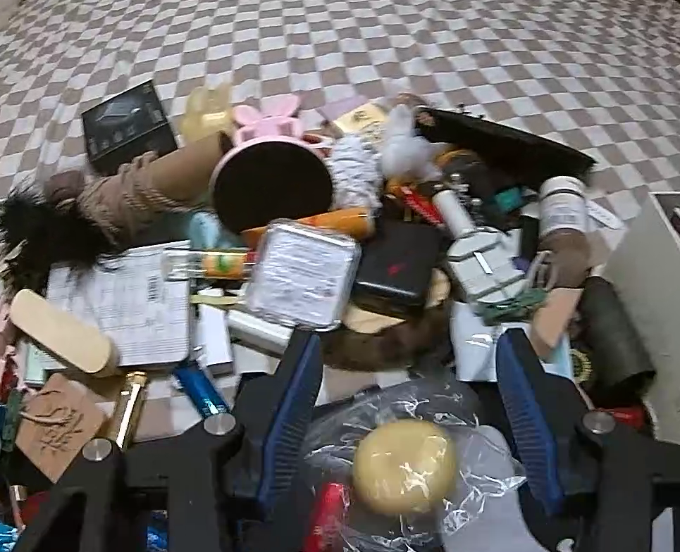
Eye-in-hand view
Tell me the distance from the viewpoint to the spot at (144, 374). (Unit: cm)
~30.7 cm.
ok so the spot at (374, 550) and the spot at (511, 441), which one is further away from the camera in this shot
The spot at (511, 441).
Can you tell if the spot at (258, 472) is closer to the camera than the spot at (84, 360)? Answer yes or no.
Yes.
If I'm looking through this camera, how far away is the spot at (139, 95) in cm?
~43.1 cm.
